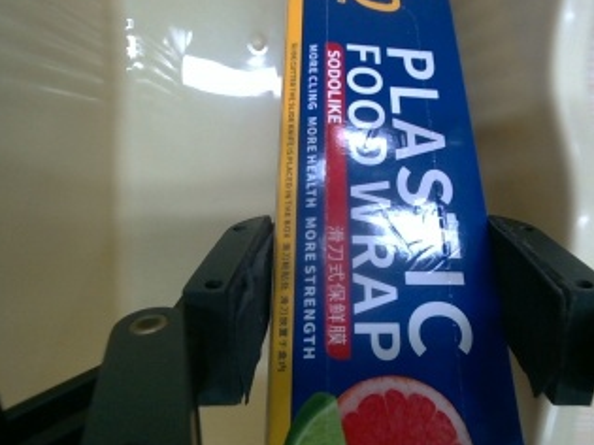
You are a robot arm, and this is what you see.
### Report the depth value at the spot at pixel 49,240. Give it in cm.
That's 17 cm.

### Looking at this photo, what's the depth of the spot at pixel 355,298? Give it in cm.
Estimated at 8 cm.

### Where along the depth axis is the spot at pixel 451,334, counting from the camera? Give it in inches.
3 in, roughly.

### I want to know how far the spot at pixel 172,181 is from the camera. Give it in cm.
It's about 23 cm away.

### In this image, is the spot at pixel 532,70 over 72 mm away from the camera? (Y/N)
Y.

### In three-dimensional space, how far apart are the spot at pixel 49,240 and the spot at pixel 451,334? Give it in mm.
Straight line: 156 mm.

